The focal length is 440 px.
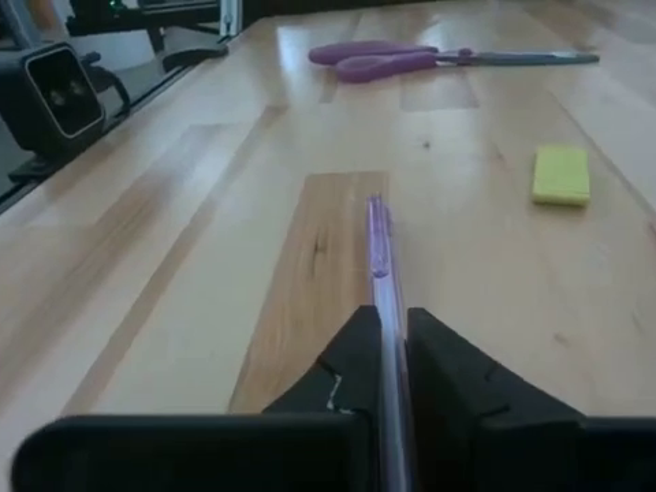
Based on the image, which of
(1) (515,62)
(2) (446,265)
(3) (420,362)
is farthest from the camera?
(1) (515,62)

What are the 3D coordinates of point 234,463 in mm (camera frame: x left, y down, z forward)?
(8, 18, 36)

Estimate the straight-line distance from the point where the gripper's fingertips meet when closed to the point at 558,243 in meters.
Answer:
0.108

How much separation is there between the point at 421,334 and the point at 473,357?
0.013 metres

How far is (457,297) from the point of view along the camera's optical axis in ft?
0.536

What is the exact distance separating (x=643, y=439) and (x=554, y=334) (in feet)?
0.395

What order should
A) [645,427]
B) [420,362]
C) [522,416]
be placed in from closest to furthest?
[645,427] → [522,416] → [420,362]

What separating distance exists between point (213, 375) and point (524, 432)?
11.9 centimetres

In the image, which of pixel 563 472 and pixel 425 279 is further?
pixel 425 279

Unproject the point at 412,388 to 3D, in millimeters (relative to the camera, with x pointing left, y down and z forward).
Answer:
(-17, 29, 88)

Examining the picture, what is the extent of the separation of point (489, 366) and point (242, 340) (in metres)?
0.104

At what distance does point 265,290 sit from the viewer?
0.585 ft

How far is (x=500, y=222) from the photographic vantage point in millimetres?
199

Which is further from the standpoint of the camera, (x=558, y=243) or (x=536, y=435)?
(x=558, y=243)

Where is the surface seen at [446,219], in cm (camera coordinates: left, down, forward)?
(-5.5, -1.2, 20.5)

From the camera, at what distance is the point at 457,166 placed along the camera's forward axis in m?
0.245

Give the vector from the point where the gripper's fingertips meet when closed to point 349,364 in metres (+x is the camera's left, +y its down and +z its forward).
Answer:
(0.013, 0.001, -0.035)

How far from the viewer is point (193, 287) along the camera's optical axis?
0.185 metres

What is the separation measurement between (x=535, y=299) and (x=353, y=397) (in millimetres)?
118

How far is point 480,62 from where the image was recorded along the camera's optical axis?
382 mm

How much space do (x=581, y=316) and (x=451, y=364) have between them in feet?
0.318

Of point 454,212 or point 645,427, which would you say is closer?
point 645,427

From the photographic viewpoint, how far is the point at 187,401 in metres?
0.140

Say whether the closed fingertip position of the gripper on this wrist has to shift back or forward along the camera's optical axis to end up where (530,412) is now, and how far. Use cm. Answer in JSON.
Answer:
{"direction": "back", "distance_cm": 5.1}

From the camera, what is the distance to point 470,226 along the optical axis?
0.199m

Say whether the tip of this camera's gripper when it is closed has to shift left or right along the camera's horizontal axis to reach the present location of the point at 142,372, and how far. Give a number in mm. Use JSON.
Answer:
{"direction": "left", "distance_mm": 78}

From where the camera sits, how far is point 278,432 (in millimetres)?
35
